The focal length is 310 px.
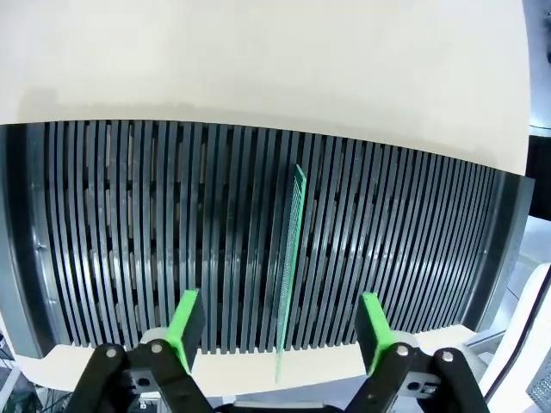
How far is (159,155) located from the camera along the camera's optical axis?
0.184m

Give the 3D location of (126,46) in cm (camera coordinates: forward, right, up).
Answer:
(17.8, -10.5, 11.9)

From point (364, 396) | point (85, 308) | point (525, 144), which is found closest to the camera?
point (364, 396)

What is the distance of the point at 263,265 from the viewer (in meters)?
0.227

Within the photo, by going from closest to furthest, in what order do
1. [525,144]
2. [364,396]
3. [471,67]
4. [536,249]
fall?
[364,396] < [471,67] < [525,144] < [536,249]

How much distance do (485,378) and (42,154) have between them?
28.10 inches

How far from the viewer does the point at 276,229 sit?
0.218 m

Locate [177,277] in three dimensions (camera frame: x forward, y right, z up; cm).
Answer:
(21.4, -7.1, -4.6)

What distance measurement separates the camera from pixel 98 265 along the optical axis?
0.636ft

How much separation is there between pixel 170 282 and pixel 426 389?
0.180m

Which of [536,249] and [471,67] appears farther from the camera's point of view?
[536,249]

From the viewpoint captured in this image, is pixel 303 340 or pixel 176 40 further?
pixel 303 340

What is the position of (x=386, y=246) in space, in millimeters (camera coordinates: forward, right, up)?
(243, 93, -27)

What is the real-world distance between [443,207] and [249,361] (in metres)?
0.230

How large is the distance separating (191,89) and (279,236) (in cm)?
12.3

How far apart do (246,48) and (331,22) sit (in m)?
0.072

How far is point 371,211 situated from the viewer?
0.232m

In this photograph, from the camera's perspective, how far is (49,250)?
0.180 meters

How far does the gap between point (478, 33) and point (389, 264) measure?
0.852ft

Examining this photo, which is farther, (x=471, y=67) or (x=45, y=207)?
(x=471, y=67)

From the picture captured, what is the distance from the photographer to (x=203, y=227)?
206 mm

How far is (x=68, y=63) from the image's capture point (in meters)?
0.169

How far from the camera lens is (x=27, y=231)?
167mm
